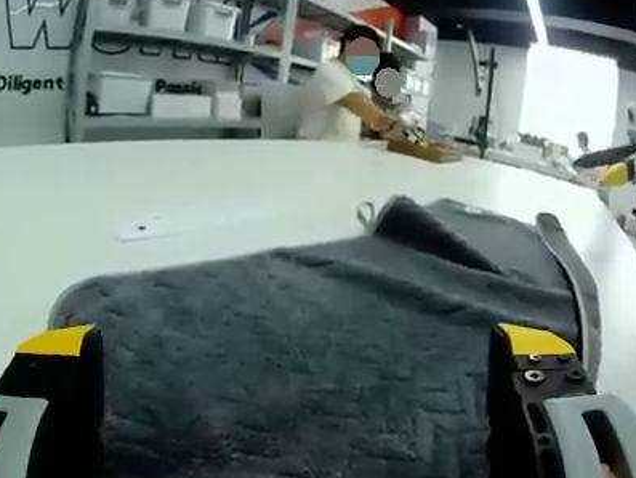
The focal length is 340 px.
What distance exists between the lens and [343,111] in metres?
1.553

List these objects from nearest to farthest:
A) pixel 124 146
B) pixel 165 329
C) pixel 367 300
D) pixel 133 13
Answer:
pixel 165 329
pixel 367 300
pixel 124 146
pixel 133 13

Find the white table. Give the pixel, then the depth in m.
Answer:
[13,223], 0.264 m

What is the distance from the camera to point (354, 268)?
0.309m

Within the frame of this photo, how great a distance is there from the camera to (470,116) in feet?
17.701

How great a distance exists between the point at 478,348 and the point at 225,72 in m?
3.037

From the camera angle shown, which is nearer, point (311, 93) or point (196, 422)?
point (196, 422)

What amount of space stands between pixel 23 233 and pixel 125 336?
0.213 metres

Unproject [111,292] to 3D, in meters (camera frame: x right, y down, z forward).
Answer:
(-0.145, 0.044, 0.209)

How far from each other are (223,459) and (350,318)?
141 millimetres

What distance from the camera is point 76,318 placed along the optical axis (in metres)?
0.176

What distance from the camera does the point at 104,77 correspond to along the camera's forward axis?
160.1 centimetres

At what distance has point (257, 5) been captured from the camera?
8.397ft

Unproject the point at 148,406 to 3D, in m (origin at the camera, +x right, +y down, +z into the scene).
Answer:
(-0.080, 0.087, 0.139)

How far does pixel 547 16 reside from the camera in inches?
137.18

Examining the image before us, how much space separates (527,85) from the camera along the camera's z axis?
4.547m

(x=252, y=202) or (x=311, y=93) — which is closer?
(x=252, y=202)

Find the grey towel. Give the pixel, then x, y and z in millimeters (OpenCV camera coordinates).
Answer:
(326, 352), at (6, 72, 207)

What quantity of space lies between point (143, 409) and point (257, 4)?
3.327m
